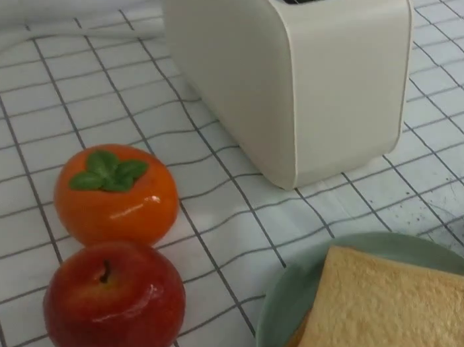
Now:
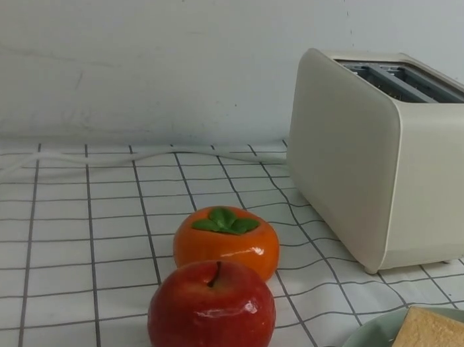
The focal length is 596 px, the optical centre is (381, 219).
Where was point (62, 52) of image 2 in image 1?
out of view
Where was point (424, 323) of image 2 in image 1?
[344, 267]
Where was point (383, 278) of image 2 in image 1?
[299, 191]
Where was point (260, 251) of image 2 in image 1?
[155, 198]
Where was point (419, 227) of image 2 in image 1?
[330, 143]
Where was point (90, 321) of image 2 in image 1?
out of view
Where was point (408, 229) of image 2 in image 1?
[319, 147]
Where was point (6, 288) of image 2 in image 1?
out of view
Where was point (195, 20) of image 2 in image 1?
out of view
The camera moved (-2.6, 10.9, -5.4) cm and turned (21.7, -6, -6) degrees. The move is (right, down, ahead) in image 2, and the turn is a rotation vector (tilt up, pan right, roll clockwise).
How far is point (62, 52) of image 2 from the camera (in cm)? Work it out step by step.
In image 1: out of view, so can't triangulate
Estimated depth ≈ 65.9 cm
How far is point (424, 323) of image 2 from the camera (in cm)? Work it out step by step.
In image 1: (344, 267)
Lens distortion: small
Corrected for the turn = (344, 267) rotated by (-21.7, 6, 6) degrees = (388, 512)
Disparity in y = 512 − 323 = 189 px
Pixels from centre = 512 − 219 = 293 px
Depth = (focal length × move down − pixels from centre × move ahead) / disparity = (596 × 10.9 − 293 × (-5.4)) / 189 = (6496.4 − (-1582.2)) / 189 = 8078.6 / 189 = 42.7 cm
